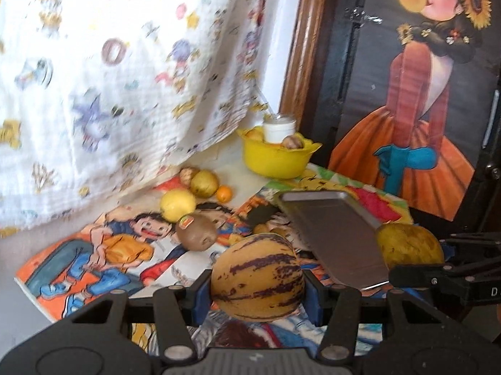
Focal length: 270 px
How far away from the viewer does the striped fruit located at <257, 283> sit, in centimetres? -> 11.9
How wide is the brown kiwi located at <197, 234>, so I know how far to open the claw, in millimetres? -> 51
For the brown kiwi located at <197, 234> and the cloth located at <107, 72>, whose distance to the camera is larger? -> brown kiwi
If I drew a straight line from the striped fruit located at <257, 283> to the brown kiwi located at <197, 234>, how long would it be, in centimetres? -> 24.6
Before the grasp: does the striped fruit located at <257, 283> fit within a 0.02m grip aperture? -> no
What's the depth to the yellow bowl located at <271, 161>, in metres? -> 0.625
